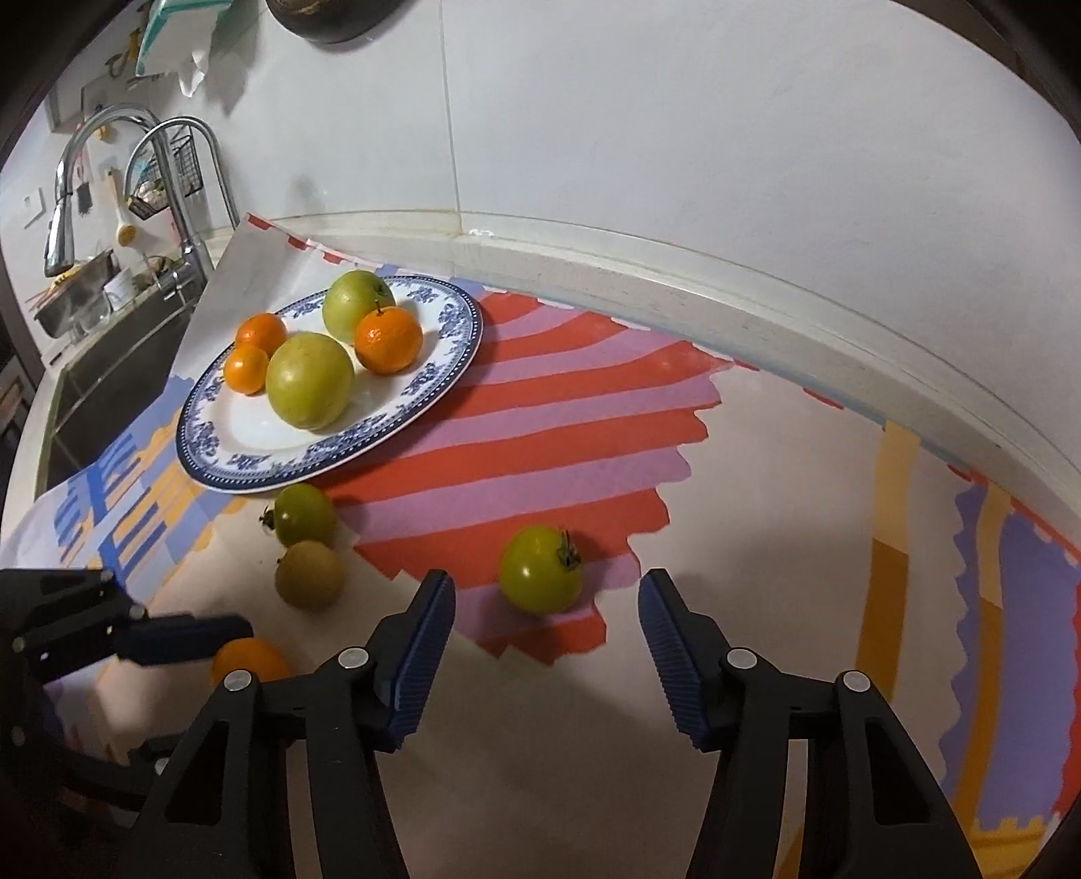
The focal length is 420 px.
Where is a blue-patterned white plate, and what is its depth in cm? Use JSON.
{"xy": [234, 447], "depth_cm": 18.9}
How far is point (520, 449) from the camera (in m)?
0.189
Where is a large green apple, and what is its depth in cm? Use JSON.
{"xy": [358, 291], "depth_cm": 22.0}
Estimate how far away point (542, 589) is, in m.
0.124
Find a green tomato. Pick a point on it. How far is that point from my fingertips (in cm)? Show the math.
Where the fingertips would meet: pixel (550, 580), depth ~ 12.9 cm
Green tomato: pixel (538, 562), depth ~ 12.5 cm
Ahead = object depth - fingertip depth = 12.5 - 12.9 = -0.4 cm
Right of the fingertips ~ -0.4 cm
Down from the fingertips ~ -0.7 cm
Straight-line distance = sqrt(ahead**2 + right**2 + down**2) = sqrt((-0.4)**2 + (-0.4)**2 + (-0.7)**2) = 0.9 cm
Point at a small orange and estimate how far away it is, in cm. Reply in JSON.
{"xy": [388, 340], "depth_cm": 20.8}
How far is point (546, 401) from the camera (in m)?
0.209
